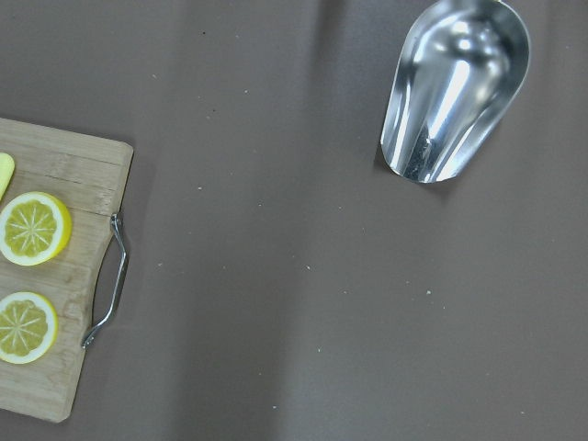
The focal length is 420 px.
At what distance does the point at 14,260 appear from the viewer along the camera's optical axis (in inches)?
13.48

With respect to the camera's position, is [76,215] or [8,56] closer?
[76,215]

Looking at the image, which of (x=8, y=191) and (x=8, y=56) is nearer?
(x=8, y=191)

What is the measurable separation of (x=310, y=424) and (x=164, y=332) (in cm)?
14.1

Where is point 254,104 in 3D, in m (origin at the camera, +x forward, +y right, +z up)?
(0.373, -0.035, 0.101)

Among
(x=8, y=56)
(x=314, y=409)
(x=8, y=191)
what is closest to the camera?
(x=314, y=409)

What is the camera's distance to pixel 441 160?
13.61 inches

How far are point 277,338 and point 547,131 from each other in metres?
0.284

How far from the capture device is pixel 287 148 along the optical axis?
36.7 cm

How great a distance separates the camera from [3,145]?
37.5cm

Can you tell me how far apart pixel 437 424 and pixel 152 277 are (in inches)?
10.33

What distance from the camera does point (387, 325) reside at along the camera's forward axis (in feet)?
1.140

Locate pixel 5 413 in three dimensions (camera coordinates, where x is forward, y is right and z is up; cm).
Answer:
(35.7, -24.5, -16.5)

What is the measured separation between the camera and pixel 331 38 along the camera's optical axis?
37.5 cm

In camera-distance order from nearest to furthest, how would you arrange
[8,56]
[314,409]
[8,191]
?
[314,409], [8,191], [8,56]

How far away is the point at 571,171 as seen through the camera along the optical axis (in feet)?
1.154

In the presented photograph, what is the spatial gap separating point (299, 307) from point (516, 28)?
275mm

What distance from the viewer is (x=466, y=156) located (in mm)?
346

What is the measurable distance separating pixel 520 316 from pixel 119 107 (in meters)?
0.384

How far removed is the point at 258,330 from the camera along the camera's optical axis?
13.88 inches

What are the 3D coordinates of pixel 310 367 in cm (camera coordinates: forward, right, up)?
(34.7, 1.2, -12.1)

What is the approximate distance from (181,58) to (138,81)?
0.144 ft
